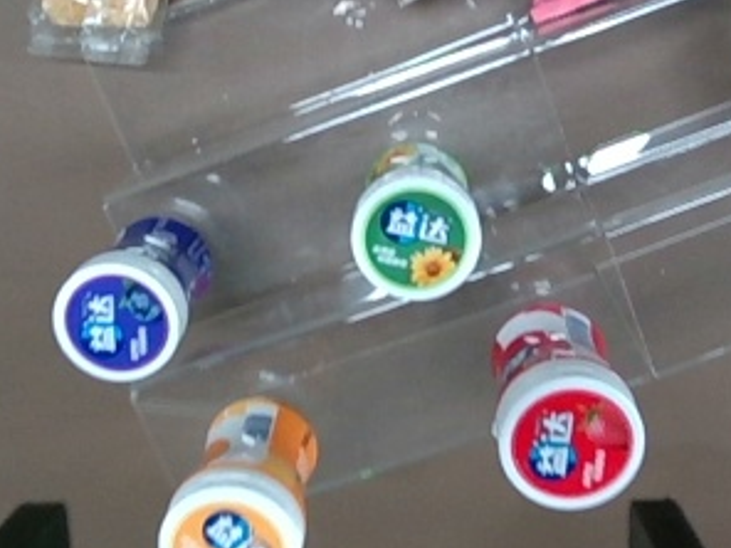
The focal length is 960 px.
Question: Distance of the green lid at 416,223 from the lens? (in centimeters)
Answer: Maybe 40.1 cm.

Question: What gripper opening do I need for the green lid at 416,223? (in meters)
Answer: Probably around 0.055 m.

